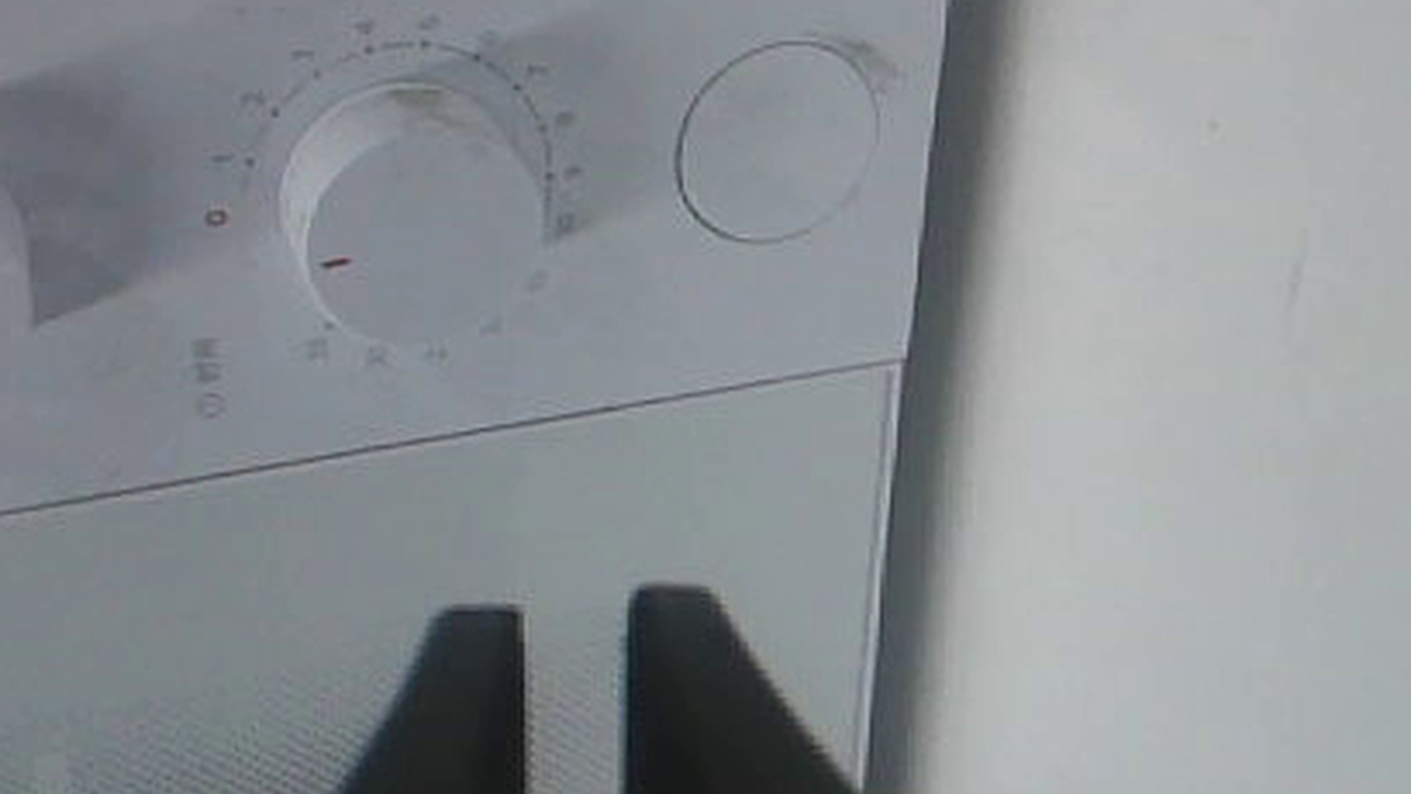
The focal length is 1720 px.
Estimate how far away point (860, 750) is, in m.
0.343
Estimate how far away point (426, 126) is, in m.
0.245
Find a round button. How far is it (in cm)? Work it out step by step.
Pixel: (777, 139)
Endpoints: (777, 43), (777, 239)
Size in pixels = 239 - 43 = 196 px
True size: about 3.4 cm
Distance from the camera = focal length * true size / size in pixels = 1720 * 3.4 / 196 = 29.8 cm
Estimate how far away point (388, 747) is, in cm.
9.3
